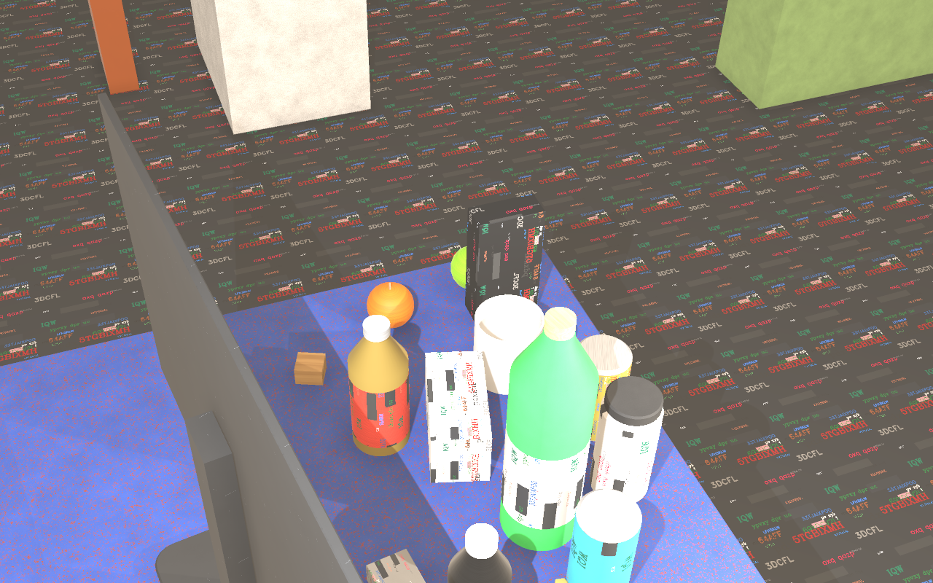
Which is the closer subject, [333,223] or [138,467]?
[138,467]

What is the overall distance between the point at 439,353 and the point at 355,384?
13.2cm

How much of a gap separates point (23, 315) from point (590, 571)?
2107mm

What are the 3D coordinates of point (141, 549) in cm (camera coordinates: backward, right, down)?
(-120.7, -35.3, 28.1)

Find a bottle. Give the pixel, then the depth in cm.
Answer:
(379, 390), 123.4 cm

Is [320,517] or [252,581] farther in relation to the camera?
[252,581]

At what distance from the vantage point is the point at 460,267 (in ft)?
4.908

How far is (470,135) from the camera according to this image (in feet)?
11.319

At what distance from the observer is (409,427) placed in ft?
4.331

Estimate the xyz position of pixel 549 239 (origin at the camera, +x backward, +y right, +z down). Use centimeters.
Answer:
(-308.2, 23.1, -14.4)

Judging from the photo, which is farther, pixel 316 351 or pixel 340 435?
pixel 316 351

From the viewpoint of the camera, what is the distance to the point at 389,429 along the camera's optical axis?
1.282 meters

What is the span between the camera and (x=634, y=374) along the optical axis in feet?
8.881

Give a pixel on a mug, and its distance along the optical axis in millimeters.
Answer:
(505,326), 1423 millimeters

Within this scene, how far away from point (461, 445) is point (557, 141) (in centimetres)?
230.1

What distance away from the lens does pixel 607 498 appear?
3.678 ft

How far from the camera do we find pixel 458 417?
49.52 inches

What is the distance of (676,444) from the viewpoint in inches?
100.23

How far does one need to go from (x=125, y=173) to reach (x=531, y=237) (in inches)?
21.61
